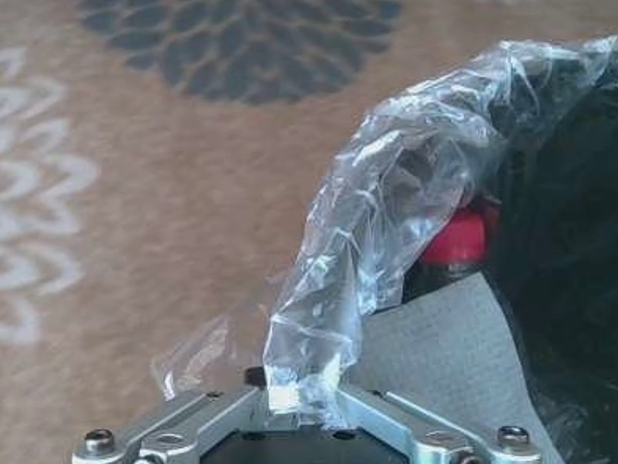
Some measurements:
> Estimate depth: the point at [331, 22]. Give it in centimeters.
Approx. 68 cm.
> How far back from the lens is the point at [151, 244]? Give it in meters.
Approx. 0.52 m.
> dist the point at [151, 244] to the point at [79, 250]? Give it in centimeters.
Approx. 6 cm.
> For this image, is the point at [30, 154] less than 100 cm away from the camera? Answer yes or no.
Yes.
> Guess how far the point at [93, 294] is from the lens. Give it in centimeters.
Approx. 49 cm.
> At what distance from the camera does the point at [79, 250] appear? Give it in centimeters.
Approx. 50 cm.
